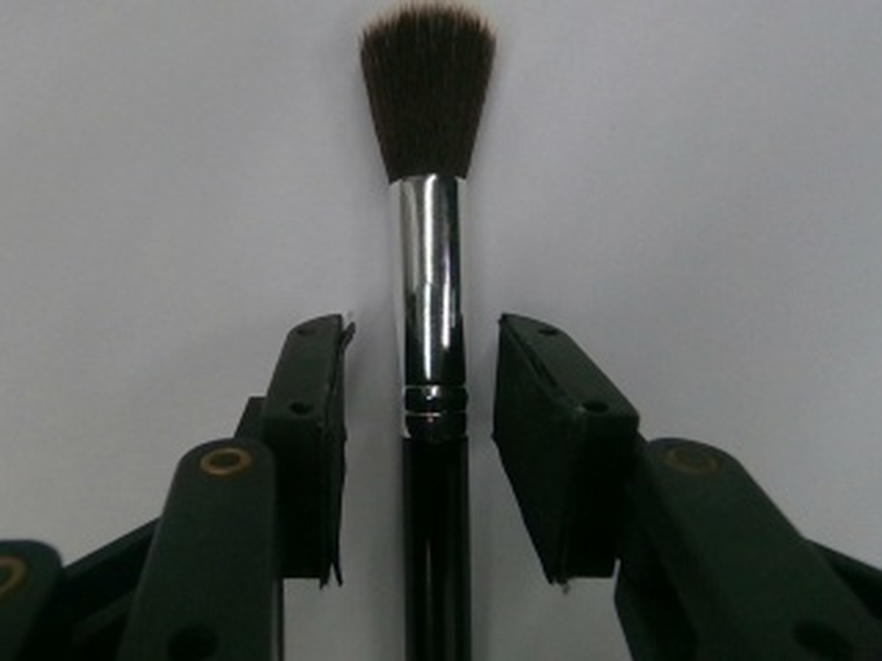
Query: How long is the silver ferrule in reality, in cm?
Result: 4.0
Query: What's the camera's distance to the makeup brush, in cm?
Result: 9.3
Query: Estimate how far from the lens the silver ferrule is. [cm]
Result: 9.3
